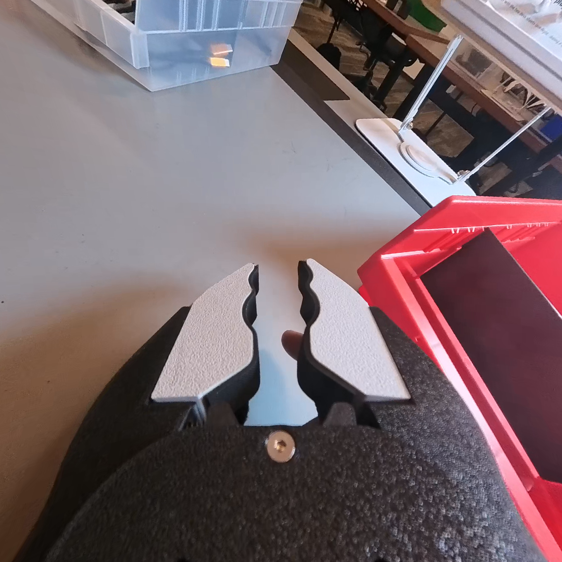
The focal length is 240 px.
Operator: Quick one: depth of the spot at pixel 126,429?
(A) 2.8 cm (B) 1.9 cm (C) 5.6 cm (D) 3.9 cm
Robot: (C)
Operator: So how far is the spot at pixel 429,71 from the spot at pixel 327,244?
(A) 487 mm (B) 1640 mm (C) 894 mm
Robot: (B)
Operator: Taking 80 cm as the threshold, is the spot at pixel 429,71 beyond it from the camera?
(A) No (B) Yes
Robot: (B)
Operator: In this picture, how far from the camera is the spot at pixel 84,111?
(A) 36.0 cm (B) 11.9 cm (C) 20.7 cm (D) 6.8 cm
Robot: (C)
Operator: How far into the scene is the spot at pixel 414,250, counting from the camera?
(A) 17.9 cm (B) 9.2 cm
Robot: (A)
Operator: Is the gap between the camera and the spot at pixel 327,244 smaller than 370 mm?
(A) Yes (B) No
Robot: (A)
